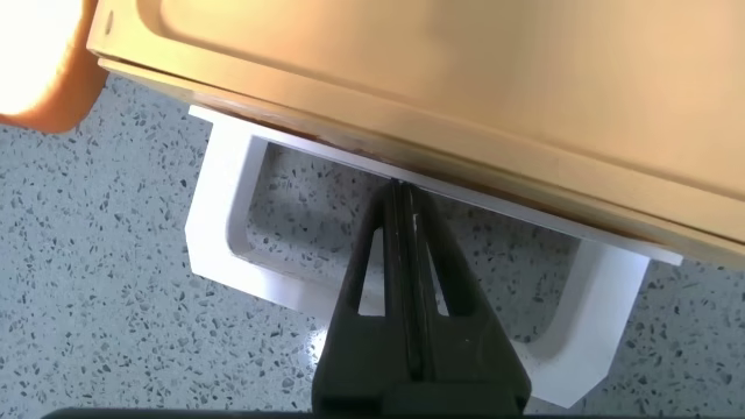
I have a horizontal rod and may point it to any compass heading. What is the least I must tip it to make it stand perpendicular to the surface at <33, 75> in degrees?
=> 89
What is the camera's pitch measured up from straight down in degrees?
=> 7
